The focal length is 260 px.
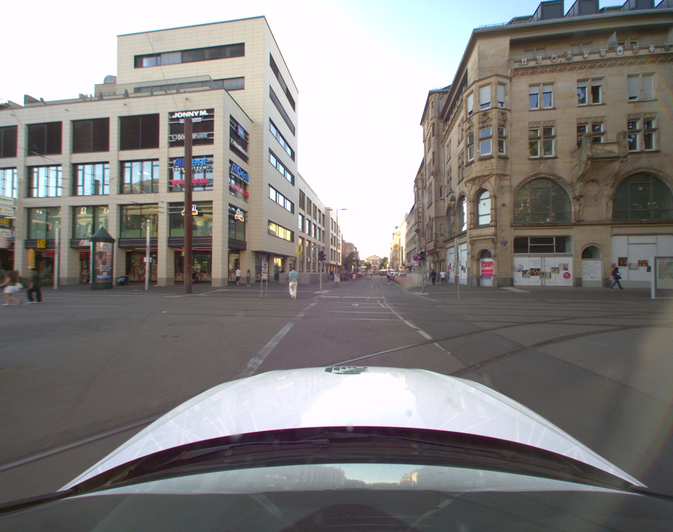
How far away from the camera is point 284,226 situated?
3675 cm

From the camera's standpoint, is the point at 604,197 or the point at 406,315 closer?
the point at 406,315

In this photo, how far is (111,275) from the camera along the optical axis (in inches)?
925

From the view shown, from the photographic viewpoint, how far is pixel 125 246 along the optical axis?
2660 centimetres

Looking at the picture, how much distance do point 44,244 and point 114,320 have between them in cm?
3068

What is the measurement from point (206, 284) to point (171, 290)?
24.8 feet

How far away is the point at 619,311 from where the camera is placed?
423 inches

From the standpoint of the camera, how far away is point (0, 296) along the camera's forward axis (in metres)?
4.07

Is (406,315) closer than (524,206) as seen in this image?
Yes

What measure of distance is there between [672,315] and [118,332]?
18.8 m

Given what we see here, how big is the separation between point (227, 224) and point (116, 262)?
474 inches

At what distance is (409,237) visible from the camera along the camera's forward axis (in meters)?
70.0

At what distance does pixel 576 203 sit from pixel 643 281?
765 cm

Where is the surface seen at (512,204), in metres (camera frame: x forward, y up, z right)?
(20.94, 4.93, 14.35)

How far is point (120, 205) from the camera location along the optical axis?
27.0 meters

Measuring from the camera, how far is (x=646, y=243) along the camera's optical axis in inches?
767

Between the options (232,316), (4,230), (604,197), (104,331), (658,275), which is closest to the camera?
(4,230)

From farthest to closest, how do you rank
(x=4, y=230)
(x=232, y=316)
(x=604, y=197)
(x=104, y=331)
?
(x=604, y=197) → (x=232, y=316) → (x=104, y=331) → (x=4, y=230)

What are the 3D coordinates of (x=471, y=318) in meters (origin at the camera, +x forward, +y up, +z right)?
(9.12, -1.82, 4.79)

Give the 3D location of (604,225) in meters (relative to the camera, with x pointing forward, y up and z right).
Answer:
(19.76, 3.11, 20.82)

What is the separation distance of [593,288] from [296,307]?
23.4 m

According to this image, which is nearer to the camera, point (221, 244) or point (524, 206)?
point (524, 206)

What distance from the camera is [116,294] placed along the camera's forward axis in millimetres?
18988
